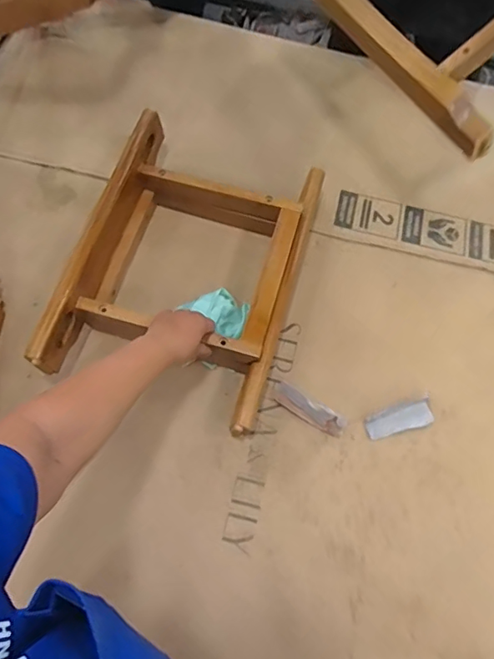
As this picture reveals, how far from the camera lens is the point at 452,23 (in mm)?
1112

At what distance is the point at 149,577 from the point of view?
0.74 metres

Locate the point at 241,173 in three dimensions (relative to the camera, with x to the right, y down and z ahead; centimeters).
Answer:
(-1.1, -32.8, 106.1)

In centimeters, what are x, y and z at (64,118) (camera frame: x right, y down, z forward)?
(-37.3, -43.1, 103.0)

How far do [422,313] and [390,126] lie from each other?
409mm

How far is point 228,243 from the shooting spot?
954mm

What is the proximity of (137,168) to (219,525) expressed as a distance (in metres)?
0.60

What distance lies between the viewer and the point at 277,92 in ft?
3.62

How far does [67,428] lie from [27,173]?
70.6 centimetres

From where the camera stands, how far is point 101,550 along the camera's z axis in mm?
743

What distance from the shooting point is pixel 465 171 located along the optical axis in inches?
39.48

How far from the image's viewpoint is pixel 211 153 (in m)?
1.06

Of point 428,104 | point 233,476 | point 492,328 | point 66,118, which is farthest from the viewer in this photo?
point 66,118

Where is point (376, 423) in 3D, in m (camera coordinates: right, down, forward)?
(0.210, 0.152, 0.815)

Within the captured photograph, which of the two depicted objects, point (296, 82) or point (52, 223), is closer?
point (52, 223)

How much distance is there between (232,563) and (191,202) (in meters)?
0.62

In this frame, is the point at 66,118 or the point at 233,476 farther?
the point at 66,118

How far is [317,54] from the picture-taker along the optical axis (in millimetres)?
1076

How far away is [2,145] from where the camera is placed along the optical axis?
1.05 m

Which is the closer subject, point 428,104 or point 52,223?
point 428,104

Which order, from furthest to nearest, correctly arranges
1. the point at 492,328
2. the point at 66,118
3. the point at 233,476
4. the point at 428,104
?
the point at 66,118
the point at 492,328
the point at 233,476
the point at 428,104

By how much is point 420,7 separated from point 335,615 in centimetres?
119.6

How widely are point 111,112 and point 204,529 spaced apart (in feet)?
2.71
